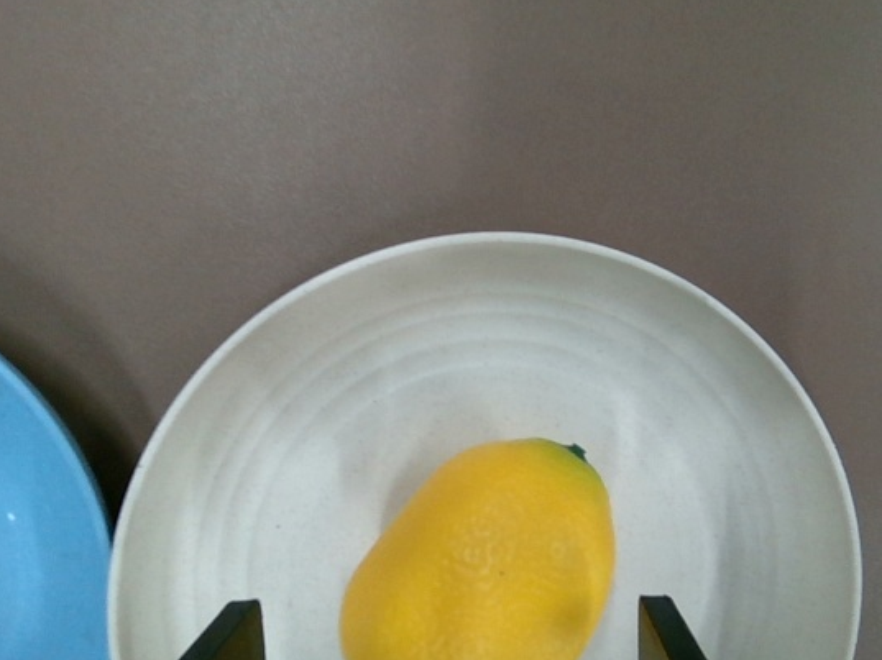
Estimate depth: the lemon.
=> 15 centimeters
